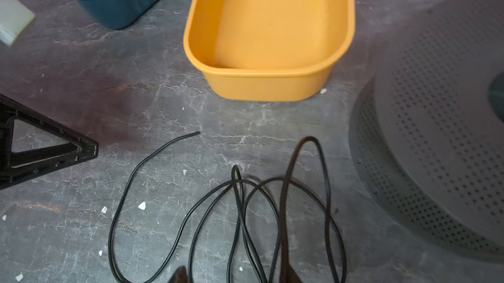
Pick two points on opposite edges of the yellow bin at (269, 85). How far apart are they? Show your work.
Actual size ≈ 16.2 cm
Edge pixels: (183, 35), (353, 35)
Size in pixels = 353 - 183 = 170 px
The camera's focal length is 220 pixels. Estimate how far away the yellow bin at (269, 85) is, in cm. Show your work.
Distance from the camera = focal length × actual size / size in pixels = 220 × 16.2 / 170 = 21.0 cm
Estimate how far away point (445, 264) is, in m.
0.179
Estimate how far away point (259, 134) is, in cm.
24.7
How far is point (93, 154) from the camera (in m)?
0.208
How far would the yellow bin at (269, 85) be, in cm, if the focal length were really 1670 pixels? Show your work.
Distance from the camera = focal length × actual size / size in pixels = 1670 × 16.2 / 170 = 159.1 cm
